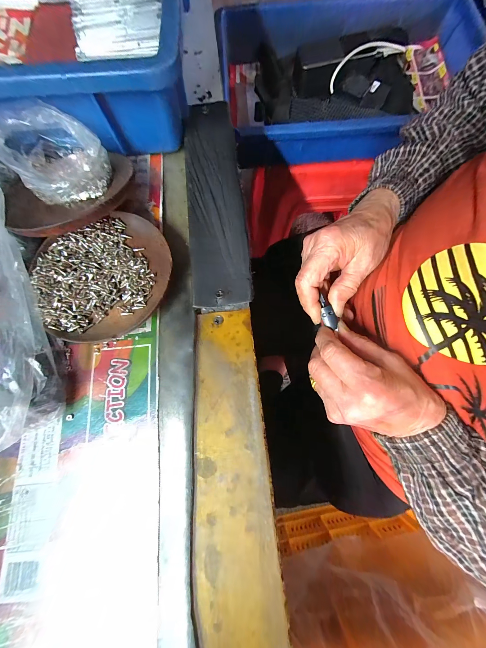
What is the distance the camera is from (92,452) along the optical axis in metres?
0.173

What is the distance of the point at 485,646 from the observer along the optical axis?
305 mm

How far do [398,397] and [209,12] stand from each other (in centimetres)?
52.0

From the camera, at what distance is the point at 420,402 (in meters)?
0.170

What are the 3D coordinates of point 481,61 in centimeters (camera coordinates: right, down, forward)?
(22.5, -24.8, 22.1)

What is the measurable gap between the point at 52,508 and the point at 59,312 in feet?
0.459

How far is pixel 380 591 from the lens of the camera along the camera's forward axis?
0.379 meters

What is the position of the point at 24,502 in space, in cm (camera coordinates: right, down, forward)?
(-15.5, 12.6, 16.5)

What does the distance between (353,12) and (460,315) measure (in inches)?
23.68

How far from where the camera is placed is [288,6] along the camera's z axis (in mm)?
409

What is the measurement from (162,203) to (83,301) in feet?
0.382

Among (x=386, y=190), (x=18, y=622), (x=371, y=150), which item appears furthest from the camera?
(x=371, y=150)

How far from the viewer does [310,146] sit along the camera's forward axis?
0.364 metres

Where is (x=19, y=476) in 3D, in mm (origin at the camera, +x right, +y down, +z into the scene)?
(-162, 111, 169)

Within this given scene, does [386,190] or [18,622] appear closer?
[18,622]

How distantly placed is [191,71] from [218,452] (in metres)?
0.407

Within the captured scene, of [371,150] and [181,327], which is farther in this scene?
[371,150]

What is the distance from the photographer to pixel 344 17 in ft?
1.373

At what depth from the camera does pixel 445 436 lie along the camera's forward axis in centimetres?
16.9

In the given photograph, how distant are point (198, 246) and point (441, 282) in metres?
0.189

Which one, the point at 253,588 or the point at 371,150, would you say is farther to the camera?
the point at 371,150

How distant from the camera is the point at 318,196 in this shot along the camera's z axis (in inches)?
18.36

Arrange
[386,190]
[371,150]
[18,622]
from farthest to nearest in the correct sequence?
[371,150] → [386,190] → [18,622]
